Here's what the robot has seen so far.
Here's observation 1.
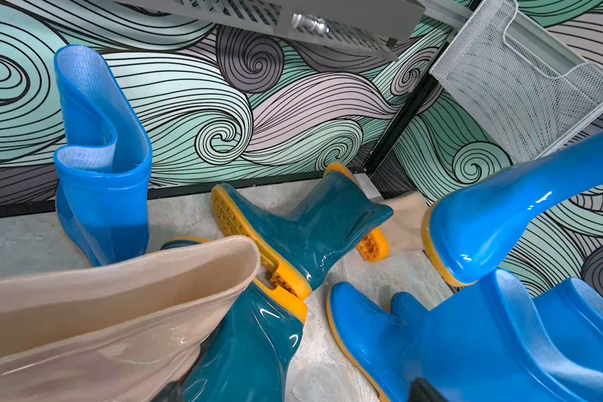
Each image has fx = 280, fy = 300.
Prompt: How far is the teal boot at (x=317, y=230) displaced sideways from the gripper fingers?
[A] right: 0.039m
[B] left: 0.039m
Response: A

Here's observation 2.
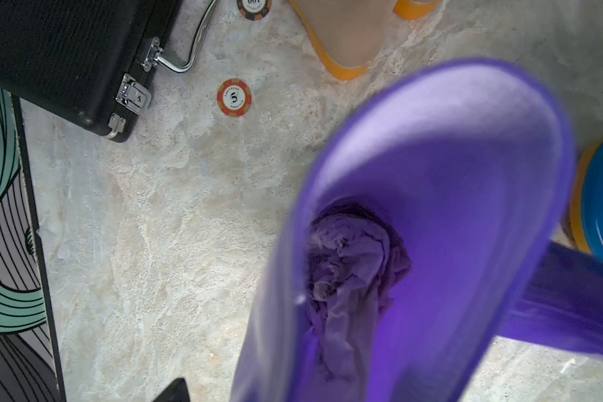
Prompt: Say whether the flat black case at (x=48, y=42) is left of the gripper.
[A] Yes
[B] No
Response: A

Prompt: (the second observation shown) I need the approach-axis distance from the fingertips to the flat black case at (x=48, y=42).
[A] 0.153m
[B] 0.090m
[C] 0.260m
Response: C

